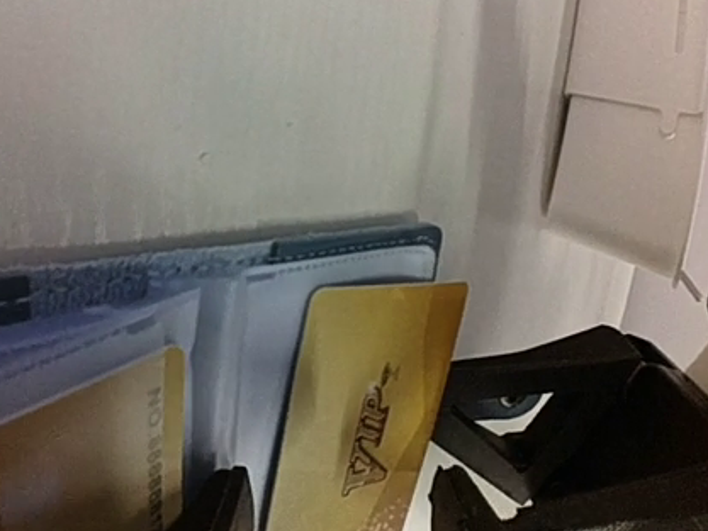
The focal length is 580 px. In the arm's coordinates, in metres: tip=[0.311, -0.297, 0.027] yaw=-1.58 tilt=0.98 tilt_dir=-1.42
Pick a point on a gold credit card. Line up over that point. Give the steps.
Gold credit card: at (376, 353)
Going straight down, the gripper lands at: (270, 464)
Gap right in the picture: about 0.030 m
Gap up in the picture: about 0.011 m
Picture right, in the arm's axes = (cos(yaw), sin(yaw)) = (cos(-1.58), sin(-1.58)) = (-0.009, -1.000)
Picture up, in the arm's axes = (-sin(yaw), cos(yaw)) = (1.000, -0.009)
Move = gap right * picture right + gap up * picture up = 0.030 * (-0.009, -1.000) + 0.011 * (1.000, -0.009) = (0.011, -0.030) m
New position = tip + move = (0.311, -0.297) + (0.011, -0.030) = (0.322, -0.327) m
Length of the move = sqrt(0.011^2 + (-0.030)^2) = 0.032 m
Lined up before the move (within 0.02 m)? 0.032 >= 0.02, so no
